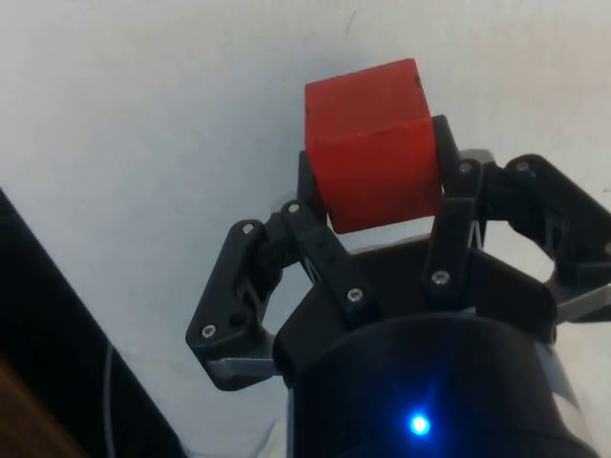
Depth to the surface at (113, 180), please. Measure in millimetres.
Answer:
I'd say 455 mm.
How far is the surface at (155, 92) from me, looking through this camera? Measure in millimetres.
Answer:
Close to 397 mm.
If I'm looking through this camera, how far away is the surface at (504, 46)? Measure in millimetres.
Answer:
346 mm, roughly.
Please determine how far apart the surface at (155, 92) and the surface at (509, 62) are. Measure in millimetres.
Answer:
approx 230 mm
Is the surface at (131, 401) farther from the camera than the surface at (588, 151)? (yes/no)
Answer:
Yes.
the depth at the surface at (509, 62)? Measure in millimetres.
Answer:
Somewhere near 353 mm.
So is the surface at (166, 160) further from the camera than 800 mm, would you say? (yes/no)
Answer:
No.
